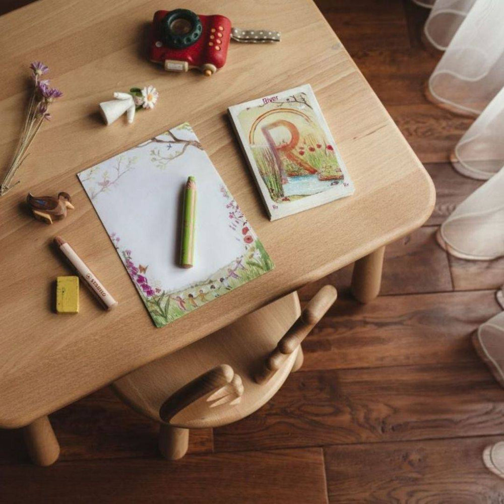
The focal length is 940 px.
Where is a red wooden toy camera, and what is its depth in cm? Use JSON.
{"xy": [189, 41], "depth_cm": 118.2}
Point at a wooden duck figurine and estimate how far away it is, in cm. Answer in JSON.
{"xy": [49, 206], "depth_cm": 111.2}
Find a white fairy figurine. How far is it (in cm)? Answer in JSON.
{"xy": [128, 104], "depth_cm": 117.0}
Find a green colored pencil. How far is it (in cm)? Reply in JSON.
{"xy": [188, 225], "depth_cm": 112.3}
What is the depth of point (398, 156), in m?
1.171
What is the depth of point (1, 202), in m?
1.138
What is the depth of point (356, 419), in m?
1.556
